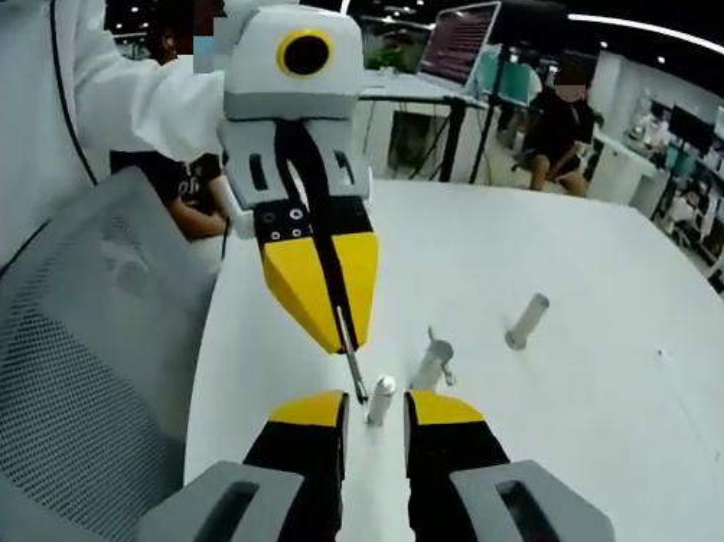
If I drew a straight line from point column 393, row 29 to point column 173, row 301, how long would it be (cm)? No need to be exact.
549 cm
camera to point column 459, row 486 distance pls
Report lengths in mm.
52 mm
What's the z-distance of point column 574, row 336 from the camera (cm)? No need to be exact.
31 cm
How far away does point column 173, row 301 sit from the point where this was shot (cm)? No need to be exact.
27 cm
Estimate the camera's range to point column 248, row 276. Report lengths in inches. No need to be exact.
13 in
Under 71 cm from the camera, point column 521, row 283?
yes
